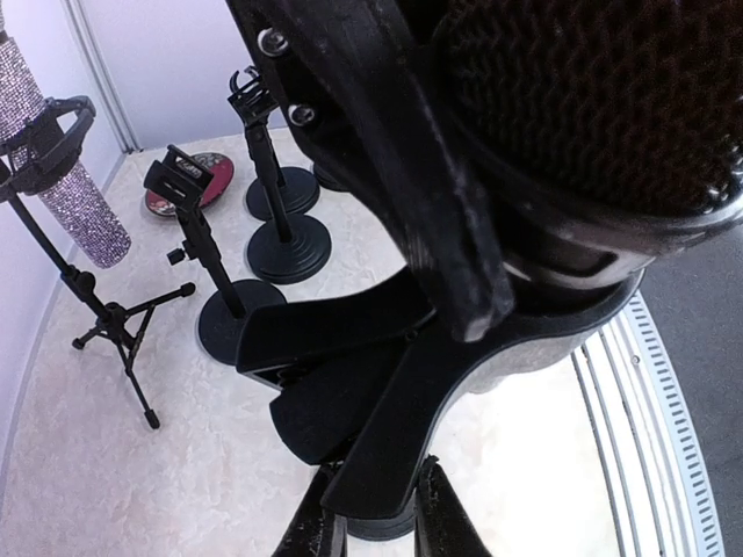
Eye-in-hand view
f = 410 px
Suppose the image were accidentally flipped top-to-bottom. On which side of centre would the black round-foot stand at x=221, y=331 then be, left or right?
Left
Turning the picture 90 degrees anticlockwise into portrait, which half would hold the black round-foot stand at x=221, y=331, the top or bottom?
Bottom
